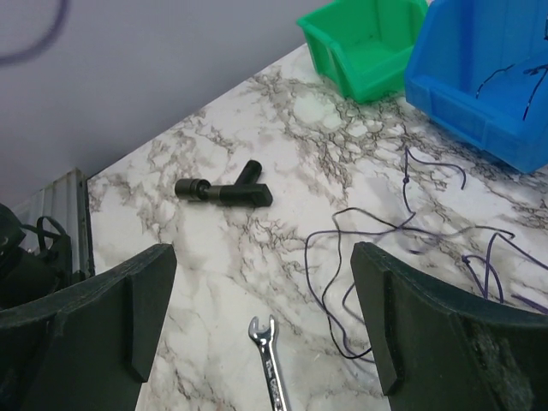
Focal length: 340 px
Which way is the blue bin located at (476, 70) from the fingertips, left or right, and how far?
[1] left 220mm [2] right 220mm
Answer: [2]
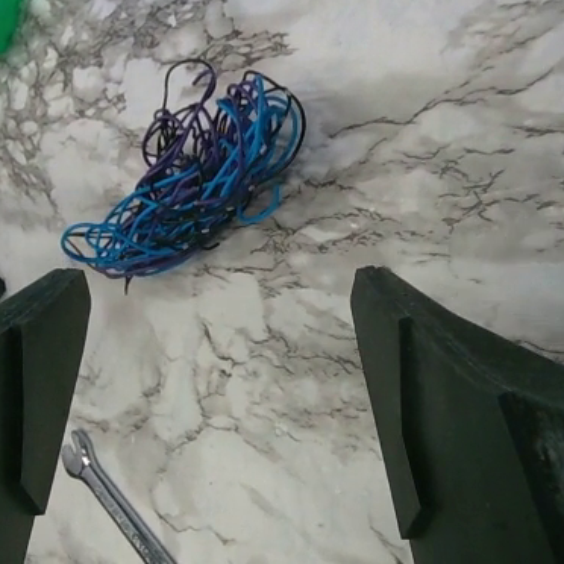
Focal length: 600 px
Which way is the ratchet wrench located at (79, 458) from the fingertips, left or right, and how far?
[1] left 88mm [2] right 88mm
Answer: [1]
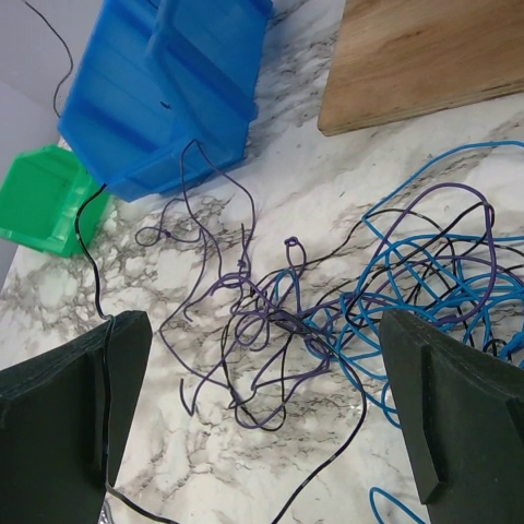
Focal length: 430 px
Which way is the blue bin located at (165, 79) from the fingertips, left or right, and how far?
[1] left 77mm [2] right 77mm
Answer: [1]
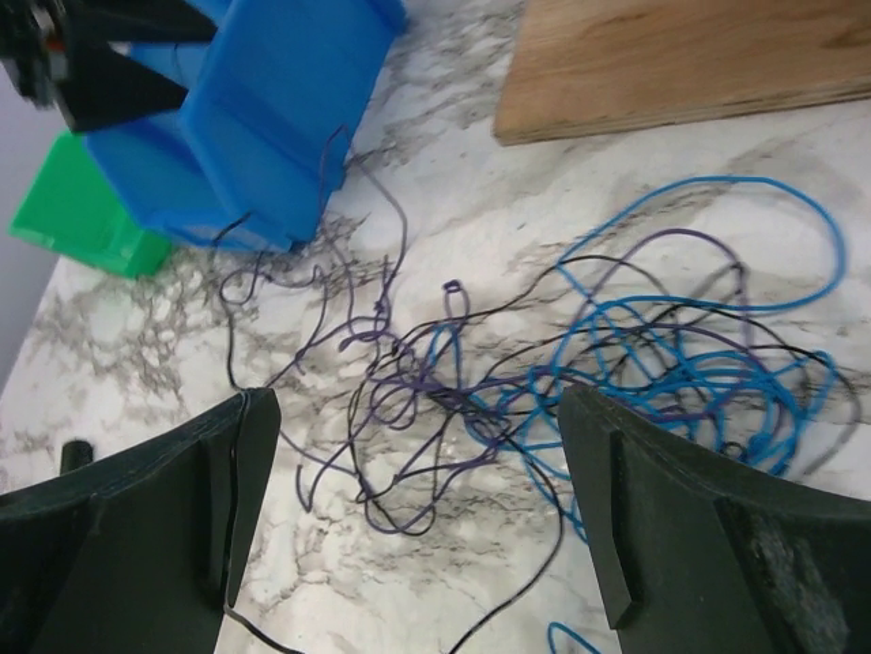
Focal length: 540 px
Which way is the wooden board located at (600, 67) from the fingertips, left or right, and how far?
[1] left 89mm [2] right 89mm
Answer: [2]
